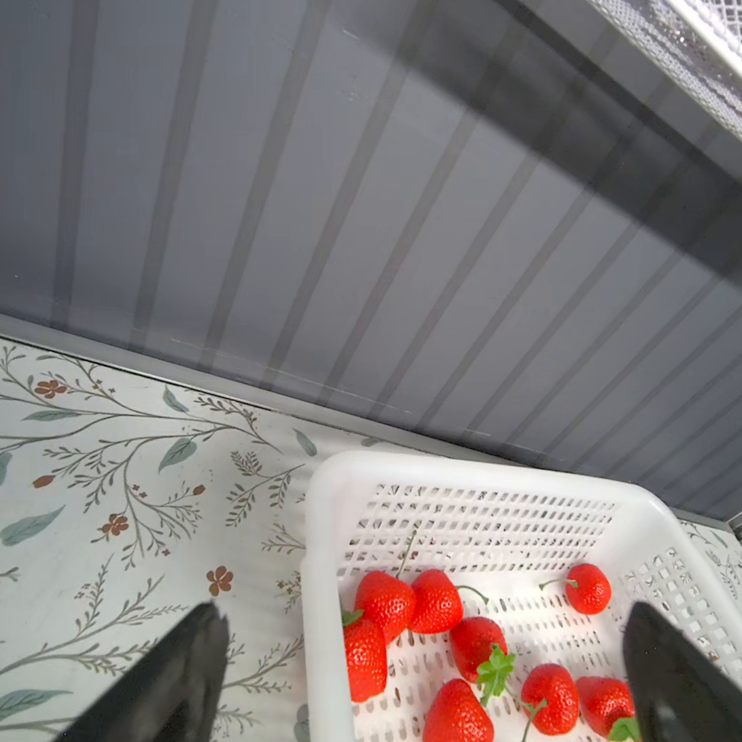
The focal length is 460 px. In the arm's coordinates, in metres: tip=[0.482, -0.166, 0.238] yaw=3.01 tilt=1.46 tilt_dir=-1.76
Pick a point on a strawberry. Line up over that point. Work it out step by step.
Strawberry: at (459, 727)
Spot straight below the gripper: below the image
Offset right in the image ~ 0.120 m
Offset up in the image ~ 0.057 m
Image right, in the arm's axes = (cos(yaw), sin(yaw)) = (cos(3.01), sin(3.01)) = (-0.991, 0.131)
Image up, in the arm's axes = (-sin(yaw), cos(yaw)) = (-0.131, -0.991)
Move = offset right * image right + offset up * image up = 0.120 * (-0.991, 0.131) + 0.057 * (-0.131, -0.991) = (-0.126, -0.041) m
Goal = tip + move = (0.482, -0.166) + (-0.126, -0.041) = (0.356, -0.207) m
Distance to move = sqrt((-0.126)**2 + (-0.041)**2) = 0.133 m
Lined up before the move (within 0.02 m)? 0.133 >= 0.02, so no
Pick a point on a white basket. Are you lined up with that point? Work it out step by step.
White basket: at (509, 526)
Spot straight below the gripper: below the image
Offset right in the image ~ 0.157 m
Offset up in the image ~ 0.179 m
Image right, in the arm's axes = (cos(yaw), sin(yaw)) = (cos(3.01), sin(3.01)) = (-0.991, 0.131)
Image up, in the arm's axes = (-sin(yaw), cos(yaw)) = (-0.131, -0.991)
Move = offset right * image right + offset up * image up = 0.157 * (-0.991, 0.131) + 0.179 * (-0.131, -0.991) = (-0.179, -0.157) m
Goal = tip + move = (0.482, -0.166) + (-0.179, -0.157) = (0.303, -0.323) m
Distance to move = sqrt((-0.179)**2 + (-0.157)**2) = 0.238 m
Lined up (within 0.02 m)? 0.238 >= 0.02, so no
